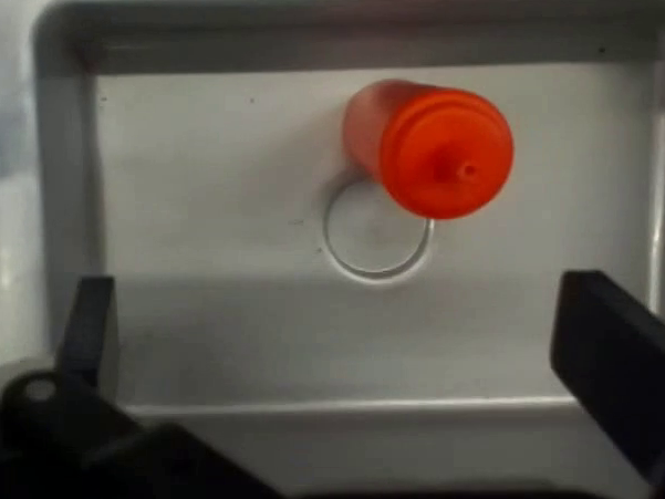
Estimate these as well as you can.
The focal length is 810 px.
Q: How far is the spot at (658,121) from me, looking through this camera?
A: 0.307 metres
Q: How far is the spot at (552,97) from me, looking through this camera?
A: 0.303 metres
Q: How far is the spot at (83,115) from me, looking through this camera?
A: 0.276 metres
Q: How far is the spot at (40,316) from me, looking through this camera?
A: 0.232 metres
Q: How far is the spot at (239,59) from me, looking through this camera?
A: 0.284 metres
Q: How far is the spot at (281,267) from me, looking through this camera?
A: 0.301 metres
